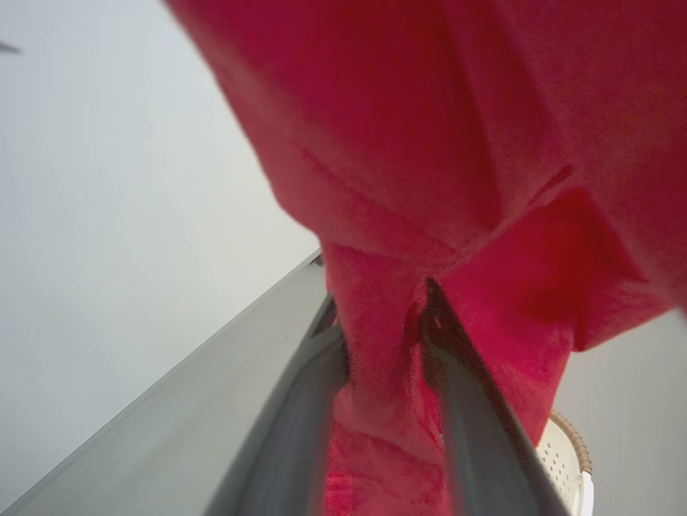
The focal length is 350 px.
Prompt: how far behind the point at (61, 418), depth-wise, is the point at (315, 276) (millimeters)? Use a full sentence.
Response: Compared with the point at (61, 418), the point at (315, 276) is farther from the lens by 399 millimetres.

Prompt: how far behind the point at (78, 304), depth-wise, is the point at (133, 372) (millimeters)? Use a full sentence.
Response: Compared with the point at (78, 304), the point at (133, 372) is farther from the lens by 86 millimetres.

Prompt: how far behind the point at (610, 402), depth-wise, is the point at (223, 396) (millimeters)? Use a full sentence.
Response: Compared with the point at (610, 402), the point at (223, 396) is farther from the lens by 201 millimetres.

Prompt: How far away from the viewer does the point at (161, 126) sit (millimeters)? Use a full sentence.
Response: Seen from the camera, the point at (161, 126) lies at a depth of 572 millimetres.

